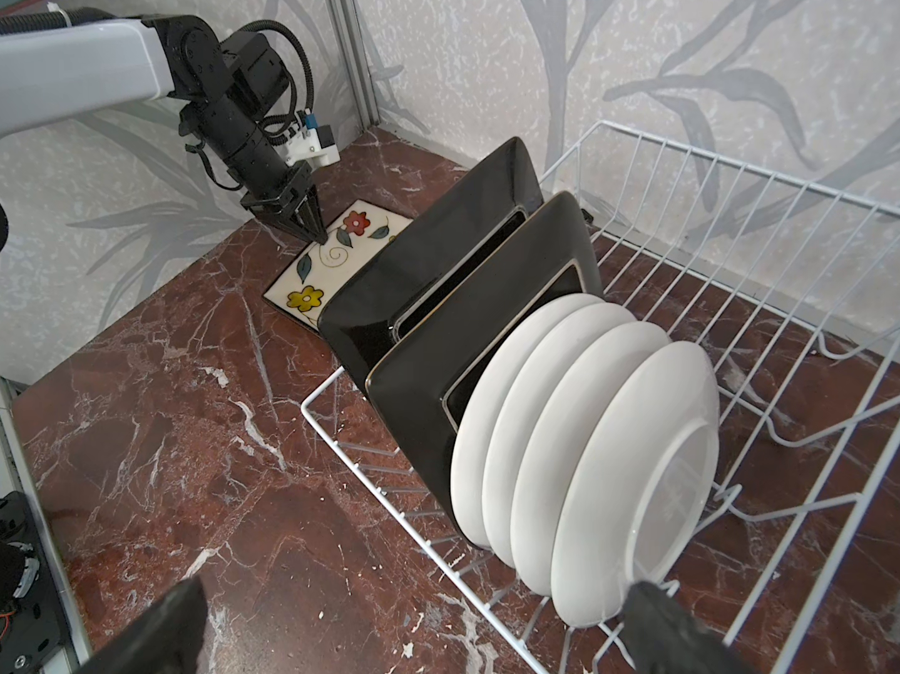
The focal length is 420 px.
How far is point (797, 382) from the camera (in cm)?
40.9
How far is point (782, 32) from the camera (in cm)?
35.2
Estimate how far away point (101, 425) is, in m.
0.540
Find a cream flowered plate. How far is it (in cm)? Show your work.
Location: (367, 226)
Opposite edges: (288, 313), (379, 207)
Apparent size = √((379 − 288)² + (313 − 207)²) = 140 px
Actual size ≈ 20.7 cm
Distance from the camera = focal length × actual size ÷ apparent size = 420 × 20.7 ÷ 140 = 62.1 cm
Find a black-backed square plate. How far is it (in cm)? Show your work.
Location: (396, 288)
Opposite edges: (336, 354), (528, 154)
Apparent size = √((528 − 336)² + (354 − 154)²) = 277 px
Actual size ≈ 20.5 cm
Distance from the camera = focal length × actual size ÷ apparent size = 420 × 20.5 ÷ 277 = 31.1 cm
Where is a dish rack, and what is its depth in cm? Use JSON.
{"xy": [784, 272], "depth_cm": 44.8}
